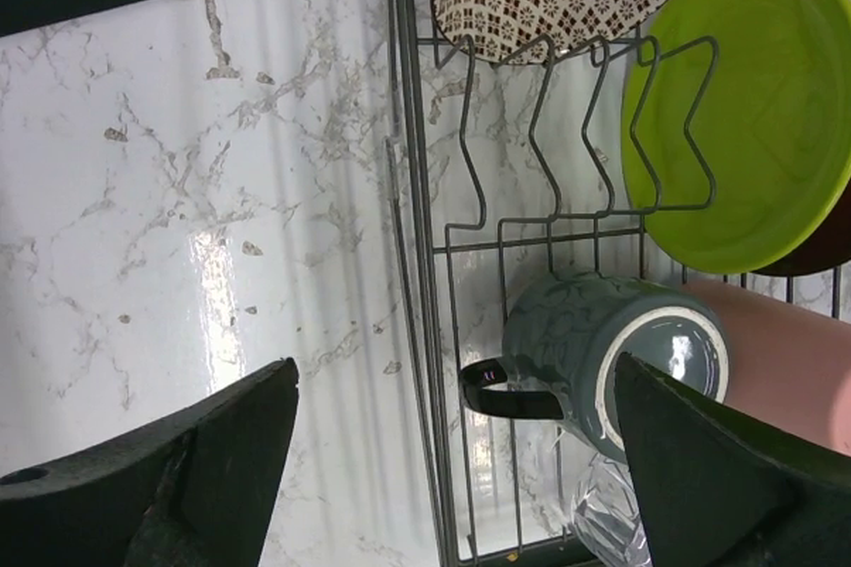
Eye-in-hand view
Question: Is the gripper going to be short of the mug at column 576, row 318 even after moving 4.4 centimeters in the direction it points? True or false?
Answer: true

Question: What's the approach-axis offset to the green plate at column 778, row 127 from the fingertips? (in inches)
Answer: 5.2 inches from the fingertips.

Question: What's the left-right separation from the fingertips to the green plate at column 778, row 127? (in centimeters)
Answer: Best guess: 14.2 centimeters to the right.

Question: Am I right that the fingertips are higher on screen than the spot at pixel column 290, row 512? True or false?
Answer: True.

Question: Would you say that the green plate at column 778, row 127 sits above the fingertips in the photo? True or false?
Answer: True.

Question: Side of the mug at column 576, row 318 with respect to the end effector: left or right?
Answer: Going by the photo, right.

